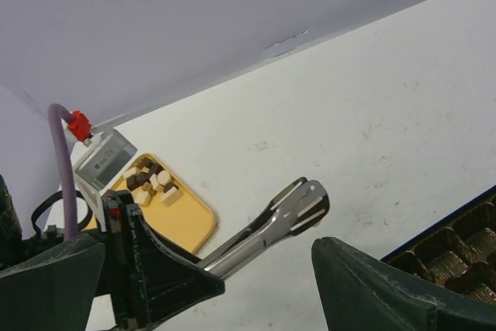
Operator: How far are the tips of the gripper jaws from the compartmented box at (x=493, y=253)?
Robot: 13 inches.
